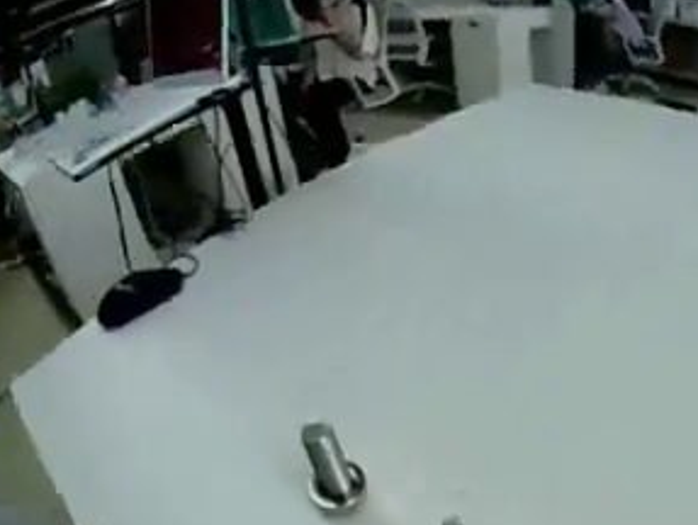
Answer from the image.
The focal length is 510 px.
extra camera distance the spot at pixel x=246, y=271 compared to the spot at pixel x=412, y=380 ... 21 centimeters
the spot at pixel x=429, y=484 range from camera ... 30 centimeters
farther from lens, the spot at pixel x=633, y=1 or the spot at pixel x=424, y=428 ... the spot at pixel x=633, y=1
depth to the spot at pixel x=538, y=331 ... 41 centimeters
the spot at pixel x=424, y=428 → the spot at pixel x=13, y=373 length ... 264 centimeters
sensor-to-spot at pixel x=13, y=373 distance ... 223 centimeters
